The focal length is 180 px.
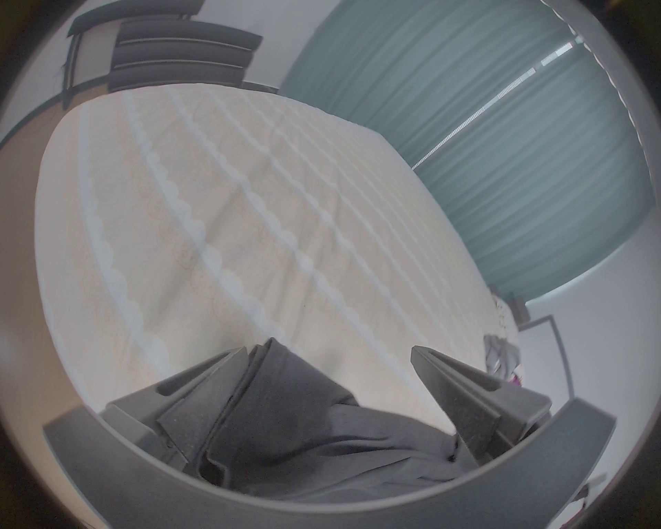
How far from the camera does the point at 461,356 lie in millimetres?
344

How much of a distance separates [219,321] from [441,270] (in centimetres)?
54.1

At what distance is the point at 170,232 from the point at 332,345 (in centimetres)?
18.2

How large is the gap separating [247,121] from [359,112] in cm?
155.2

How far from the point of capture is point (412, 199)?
62.4 centimetres

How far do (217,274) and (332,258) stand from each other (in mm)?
132

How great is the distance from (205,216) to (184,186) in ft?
0.15

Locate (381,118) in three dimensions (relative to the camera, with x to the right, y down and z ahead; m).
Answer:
(0.440, -1.233, 1.206)

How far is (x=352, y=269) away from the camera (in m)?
0.23

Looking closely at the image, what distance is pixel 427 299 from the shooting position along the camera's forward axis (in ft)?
1.09

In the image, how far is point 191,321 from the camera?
0.354 ft

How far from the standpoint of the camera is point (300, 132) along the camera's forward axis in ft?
1.10

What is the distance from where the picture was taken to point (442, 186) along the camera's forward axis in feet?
4.02

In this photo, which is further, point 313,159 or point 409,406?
point 313,159

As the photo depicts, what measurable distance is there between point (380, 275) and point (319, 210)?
5.26 inches

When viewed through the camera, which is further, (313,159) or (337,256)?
(313,159)

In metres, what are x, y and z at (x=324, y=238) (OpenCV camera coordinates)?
(-0.007, -0.034, 0.229)

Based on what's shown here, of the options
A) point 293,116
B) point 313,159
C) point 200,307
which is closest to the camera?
point 200,307

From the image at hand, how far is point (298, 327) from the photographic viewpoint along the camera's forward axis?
15.8 centimetres

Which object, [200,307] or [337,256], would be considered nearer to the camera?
[200,307]

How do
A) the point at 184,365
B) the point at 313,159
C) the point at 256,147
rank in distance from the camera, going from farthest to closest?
the point at 313,159 > the point at 256,147 > the point at 184,365

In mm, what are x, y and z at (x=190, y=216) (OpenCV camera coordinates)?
(-126, -44, 134)

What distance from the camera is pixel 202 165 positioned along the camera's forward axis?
162mm
